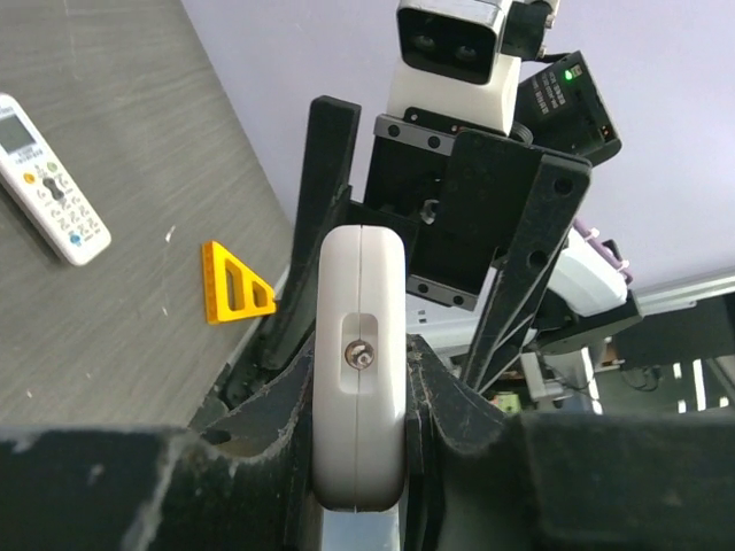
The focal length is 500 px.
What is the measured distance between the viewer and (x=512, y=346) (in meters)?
0.25

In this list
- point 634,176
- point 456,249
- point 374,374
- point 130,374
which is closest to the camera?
point 374,374

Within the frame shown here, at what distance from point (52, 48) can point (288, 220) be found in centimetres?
42.1

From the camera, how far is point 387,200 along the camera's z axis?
0.836 ft

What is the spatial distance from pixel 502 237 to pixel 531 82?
0.10 m

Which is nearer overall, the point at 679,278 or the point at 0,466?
the point at 0,466

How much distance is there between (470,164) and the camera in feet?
0.74

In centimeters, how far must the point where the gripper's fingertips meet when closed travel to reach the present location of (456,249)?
11.9

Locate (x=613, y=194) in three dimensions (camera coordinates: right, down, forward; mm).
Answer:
(389, -128, 770)

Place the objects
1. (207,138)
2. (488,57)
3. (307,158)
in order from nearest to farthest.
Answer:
(488,57)
(307,158)
(207,138)

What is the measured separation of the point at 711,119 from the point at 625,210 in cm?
16.9

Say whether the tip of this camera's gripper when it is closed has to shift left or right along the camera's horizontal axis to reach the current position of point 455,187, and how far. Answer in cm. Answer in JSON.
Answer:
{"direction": "right", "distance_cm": 4.1}

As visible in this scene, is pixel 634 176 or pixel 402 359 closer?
pixel 402 359

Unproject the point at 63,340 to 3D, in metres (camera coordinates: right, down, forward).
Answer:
(-0.233, 0.050, 0.383)

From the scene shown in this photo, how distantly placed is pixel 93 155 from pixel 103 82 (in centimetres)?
9.3

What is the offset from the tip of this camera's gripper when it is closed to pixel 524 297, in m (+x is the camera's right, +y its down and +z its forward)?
(0.066, -0.009, 0.057)

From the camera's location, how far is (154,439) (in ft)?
0.13

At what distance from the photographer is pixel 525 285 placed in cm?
20.7

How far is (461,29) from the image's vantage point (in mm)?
191

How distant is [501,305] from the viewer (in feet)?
0.68

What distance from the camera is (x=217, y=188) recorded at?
25.45 inches

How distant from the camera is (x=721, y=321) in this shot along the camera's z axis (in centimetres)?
94.7

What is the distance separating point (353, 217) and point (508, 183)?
7.7cm

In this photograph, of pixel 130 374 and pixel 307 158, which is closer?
pixel 307 158

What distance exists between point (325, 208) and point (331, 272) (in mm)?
135

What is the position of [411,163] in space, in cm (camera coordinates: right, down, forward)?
(2.2, -5.5, 24.3)

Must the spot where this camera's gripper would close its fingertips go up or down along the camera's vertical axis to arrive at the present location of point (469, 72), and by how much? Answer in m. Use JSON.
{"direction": "up", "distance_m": 0.106}
